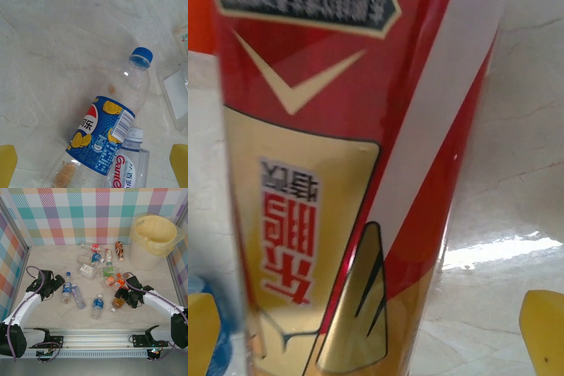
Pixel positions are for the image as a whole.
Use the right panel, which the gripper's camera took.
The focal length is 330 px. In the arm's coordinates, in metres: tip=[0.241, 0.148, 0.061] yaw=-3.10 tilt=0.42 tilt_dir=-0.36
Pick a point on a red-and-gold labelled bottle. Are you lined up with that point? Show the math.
Red-and-gold labelled bottle: at (341, 192)
Spot straight below the gripper: (367, 309)
Offset right in the picture ≈ 0.000 m
Offset up in the picture ≈ 0.039 m
Picture right, in the arm's axes = (cos(yaw), sin(yaw)) = (cos(-3.10), sin(-3.10)) = (-0.999, -0.042)
Picture up, in the arm's axes = (-sin(yaw), cos(yaw)) = (0.042, -0.999)
Move = offset right × picture right + offset up × picture up = 0.000 × (-0.999, -0.042) + 0.039 × (0.042, -0.999) = (0.002, -0.039) m
New position = tip + move = (0.241, 0.148) + (0.002, -0.039) = (0.243, 0.109) m
Distance to move = √(0.002² + (-0.039)²) = 0.039 m
Lined up (within 0.02 m)? 0.039 ≥ 0.02, so no
